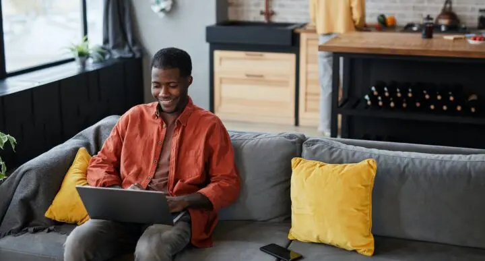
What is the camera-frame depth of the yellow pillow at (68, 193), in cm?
294.9
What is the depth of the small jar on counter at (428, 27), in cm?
480.9
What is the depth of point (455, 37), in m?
4.781
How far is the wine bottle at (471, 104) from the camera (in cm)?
443.4
